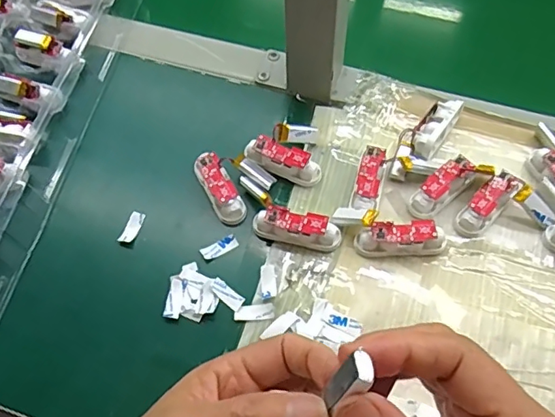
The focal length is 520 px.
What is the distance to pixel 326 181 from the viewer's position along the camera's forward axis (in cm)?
40.2

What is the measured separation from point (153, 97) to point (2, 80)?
0.391 feet

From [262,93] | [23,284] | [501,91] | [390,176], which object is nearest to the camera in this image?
[23,284]

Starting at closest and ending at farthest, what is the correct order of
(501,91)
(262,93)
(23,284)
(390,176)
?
(23,284), (390,176), (262,93), (501,91)

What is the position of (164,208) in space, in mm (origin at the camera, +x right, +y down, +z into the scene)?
(-86, 0, 395)

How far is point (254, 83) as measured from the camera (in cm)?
45.4

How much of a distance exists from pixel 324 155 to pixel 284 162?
4.0 cm

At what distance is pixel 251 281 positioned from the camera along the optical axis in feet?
1.186

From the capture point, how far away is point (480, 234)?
0.376m

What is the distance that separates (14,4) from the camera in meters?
0.483

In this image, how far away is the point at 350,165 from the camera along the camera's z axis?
1.341ft

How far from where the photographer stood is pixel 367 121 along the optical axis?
428 millimetres

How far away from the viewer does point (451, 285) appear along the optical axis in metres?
0.358

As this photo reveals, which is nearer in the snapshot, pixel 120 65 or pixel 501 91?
pixel 120 65

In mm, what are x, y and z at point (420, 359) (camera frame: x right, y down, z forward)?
(53, 56, 193)

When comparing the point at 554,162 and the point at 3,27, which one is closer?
the point at 554,162

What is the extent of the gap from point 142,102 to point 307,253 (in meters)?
0.197

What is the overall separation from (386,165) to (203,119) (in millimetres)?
154

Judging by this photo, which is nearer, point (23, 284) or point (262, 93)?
point (23, 284)

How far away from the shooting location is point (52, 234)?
0.384 meters

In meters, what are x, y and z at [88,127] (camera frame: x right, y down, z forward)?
(-0.157, -0.067, 0.432)

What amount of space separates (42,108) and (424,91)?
1.011ft

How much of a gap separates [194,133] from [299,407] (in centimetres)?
27.5
